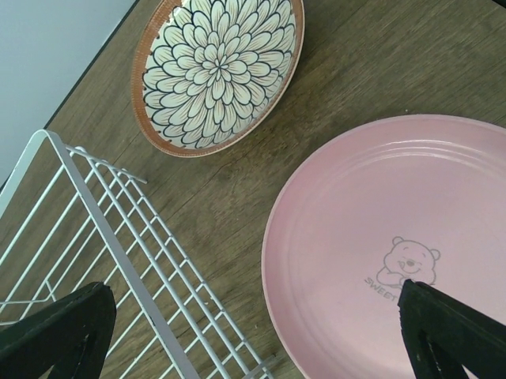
Operator: Is my end effector aligned on the speckled plate at (215, 63) inside 1in? Return a boolean.
Robot: false
Operator: how far left or right do the fingers have to go to be in line with the pink plate at (399, 200)
Robot: right 3.9in
Operator: How far does the hand need to go straight ahead to be even with the speckled plate at (215, 63)?
Robot: about 11.1in
